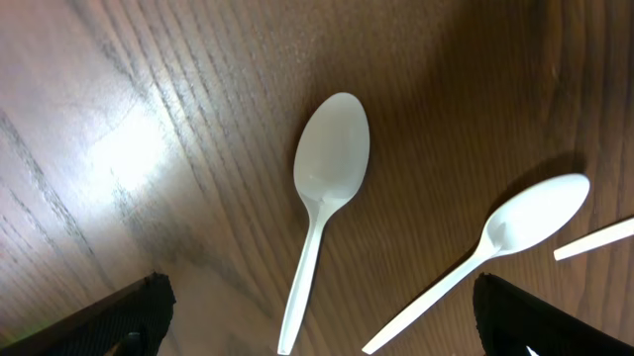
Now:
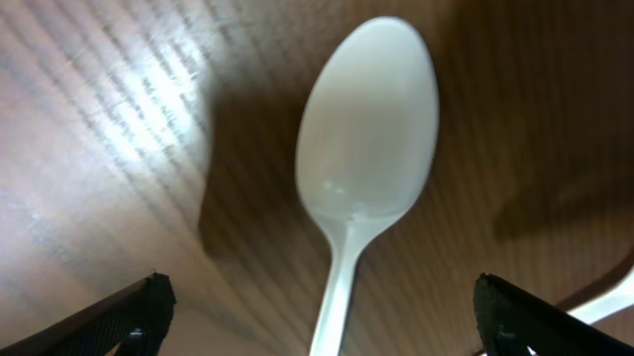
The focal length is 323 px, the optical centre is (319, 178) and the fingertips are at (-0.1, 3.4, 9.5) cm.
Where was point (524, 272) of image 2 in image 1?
[424, 244]
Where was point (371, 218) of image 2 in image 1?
[333, 200]
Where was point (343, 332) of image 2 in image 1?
[310, 289]
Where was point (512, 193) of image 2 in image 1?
[412, 191]
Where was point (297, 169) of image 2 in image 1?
[294, 166]
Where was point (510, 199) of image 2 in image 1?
[411, 194]
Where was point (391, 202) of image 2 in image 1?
[344, 190]
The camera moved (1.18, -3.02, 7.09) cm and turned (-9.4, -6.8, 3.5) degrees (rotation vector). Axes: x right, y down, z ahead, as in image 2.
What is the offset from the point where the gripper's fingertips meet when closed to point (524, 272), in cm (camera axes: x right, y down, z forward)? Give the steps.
Same point in image 1: (424, 244)
Lens distortion: small
Without the rotation = (424, 244) rotated by (9.4, 6.8, -3.5) degrees = (468, 184)
Parallax in y = 184 - 272 = -88 px
Pixels from centre = 184 - 178 = 6 px
Depth = (focal length * move down - pixels from centre * move ahead) / parallax = (323 * (-3.02) - 6 * 7.09) / (-88) = (-975.46 - 42.54) / (-88) = -1018 / (-88) = 11.6 cm
Right of the camera = (x - centre x) * depth / focal length = (524 - 319) * 11.6 / 323 = 7.4 cm
Down from the camera = (y - centre y) * depth / focal length = (272 - 178) * 11.6 / 323 = 3.4 cm
From the fingertips = (right, down, depth) - fingertips = (7.4, 3.4, 11.6) - (-0.1, 3.4, 9.5) = (7.5, 0.0, 2.1) cm
Between the fingers? no
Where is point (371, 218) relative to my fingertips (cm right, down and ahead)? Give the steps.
Same point in image 1: (333, 200)
Lens distortion: small
Without the rotation = (333, 200) rotated by (9.4, 6.8, -3.5) degrees = (372, 145)
Parallax in y = 145 - 218 = -73 px
Pixels from centre = 145 - 178 = -33 px
Depth = (focal length * move down - pixels from centre * move ahead) / parallax = (323 * (-3.02) - (-33) * 7.09) / (-73) = (-975.46 - (-233.97)) / (-73) = -741.49 / (-73) = 10.2 cm
Right of the camera = (x - centre x) * depth / focal length = (371 - 319) * 10.2 / 323 = 1.6 cm
Down from the camera = (y - centre y) * depth / focal length = (218 - 178) * 10.2 / 323 = 1.3 cm
From the fingertips = (right, down, depth) - fingertips = (1.6, 1.3, 10.2) - (-0.1, 3.4, 9.5) = (1.7, -2.1, 0.7) cm
Between the fingers? no
